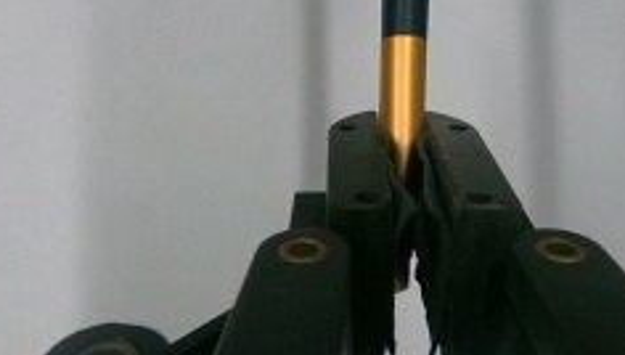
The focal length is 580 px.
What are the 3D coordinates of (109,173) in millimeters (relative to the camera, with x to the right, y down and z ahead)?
(-63, -1, 187)

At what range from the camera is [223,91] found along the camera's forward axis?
184mm

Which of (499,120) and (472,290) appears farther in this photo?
(499,120)

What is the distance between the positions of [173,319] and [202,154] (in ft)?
0.169

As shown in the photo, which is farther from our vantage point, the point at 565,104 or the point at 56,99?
the point at 56,99

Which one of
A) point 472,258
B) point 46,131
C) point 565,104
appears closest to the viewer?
point 472,258

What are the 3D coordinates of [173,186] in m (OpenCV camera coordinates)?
(-0.043, 0.003, 0.184)

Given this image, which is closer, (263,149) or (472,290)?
(472,290)

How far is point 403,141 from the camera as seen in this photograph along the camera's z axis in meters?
0.104

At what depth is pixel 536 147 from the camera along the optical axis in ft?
0.553

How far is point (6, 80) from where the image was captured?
19.4 cm

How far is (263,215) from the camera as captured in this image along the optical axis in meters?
0.179

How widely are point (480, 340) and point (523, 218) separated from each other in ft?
0.064

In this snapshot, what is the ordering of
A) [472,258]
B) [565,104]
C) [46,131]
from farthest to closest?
1. [46,131]
2. [565,104]
3. [472,258]

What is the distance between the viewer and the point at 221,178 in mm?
182

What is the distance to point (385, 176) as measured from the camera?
9.2 centimetres

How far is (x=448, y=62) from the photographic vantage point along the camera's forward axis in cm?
17.4

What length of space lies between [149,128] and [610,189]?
143 mm

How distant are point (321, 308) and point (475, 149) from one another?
0.148 ft

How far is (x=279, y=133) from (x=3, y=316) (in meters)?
0.104

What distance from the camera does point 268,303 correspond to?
2.68 inches

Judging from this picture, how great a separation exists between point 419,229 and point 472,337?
0.065 feet

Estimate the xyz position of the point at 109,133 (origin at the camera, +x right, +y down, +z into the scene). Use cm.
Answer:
(-6.4, -1.4, 18.8)
